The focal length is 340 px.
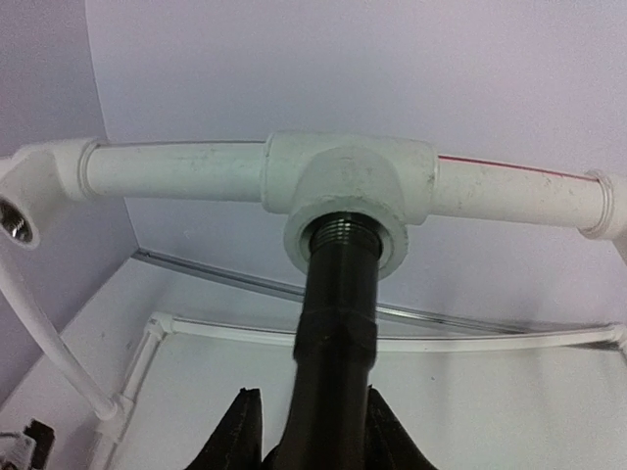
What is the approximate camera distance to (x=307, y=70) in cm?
41.5

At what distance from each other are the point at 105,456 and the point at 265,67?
57.4 centimetres

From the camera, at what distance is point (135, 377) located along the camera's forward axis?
428 millimetres

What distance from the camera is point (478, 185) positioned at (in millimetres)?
118

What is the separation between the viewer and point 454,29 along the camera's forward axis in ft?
1.082

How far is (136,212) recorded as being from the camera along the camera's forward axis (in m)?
0.670

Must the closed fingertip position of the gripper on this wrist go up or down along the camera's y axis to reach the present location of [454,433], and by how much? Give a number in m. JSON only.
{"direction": "down", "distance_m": 0.220}

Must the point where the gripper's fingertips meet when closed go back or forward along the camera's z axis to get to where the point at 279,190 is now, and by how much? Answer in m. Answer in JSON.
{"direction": "forward", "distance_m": 0.028}

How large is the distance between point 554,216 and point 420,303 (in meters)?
0.500

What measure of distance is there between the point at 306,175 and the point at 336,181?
15 mm

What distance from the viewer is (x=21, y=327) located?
1.403 feet

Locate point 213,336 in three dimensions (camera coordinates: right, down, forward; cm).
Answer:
(-15.2, 16.5, 52.2)

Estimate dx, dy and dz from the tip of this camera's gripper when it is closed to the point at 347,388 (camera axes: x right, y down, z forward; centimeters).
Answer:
(0.6, -2.0, -3.0)

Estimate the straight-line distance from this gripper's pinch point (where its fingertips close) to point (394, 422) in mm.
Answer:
27

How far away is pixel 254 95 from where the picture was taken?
454 mm

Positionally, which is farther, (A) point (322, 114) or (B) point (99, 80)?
(B) point (99, 80)

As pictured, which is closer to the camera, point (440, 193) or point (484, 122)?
point (440, 193)

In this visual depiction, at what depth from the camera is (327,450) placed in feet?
0.177

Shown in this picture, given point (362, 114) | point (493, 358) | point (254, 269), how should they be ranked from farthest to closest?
1. point (254, 269)
2. point (493, 358)
3. point (362, 114)

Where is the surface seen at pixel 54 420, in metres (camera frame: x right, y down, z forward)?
(-0.385, 0.283, 0.362)

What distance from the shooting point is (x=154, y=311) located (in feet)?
1.847

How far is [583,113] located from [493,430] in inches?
17.90

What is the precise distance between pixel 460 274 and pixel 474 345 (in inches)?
4.79

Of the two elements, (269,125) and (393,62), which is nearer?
(393,62)

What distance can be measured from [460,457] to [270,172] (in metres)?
0.447

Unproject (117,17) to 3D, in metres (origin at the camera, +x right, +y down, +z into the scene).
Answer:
(-0.316, -0.365, 0.421)

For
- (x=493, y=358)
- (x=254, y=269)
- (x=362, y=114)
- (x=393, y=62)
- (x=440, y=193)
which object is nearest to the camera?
(x=440, y=193)
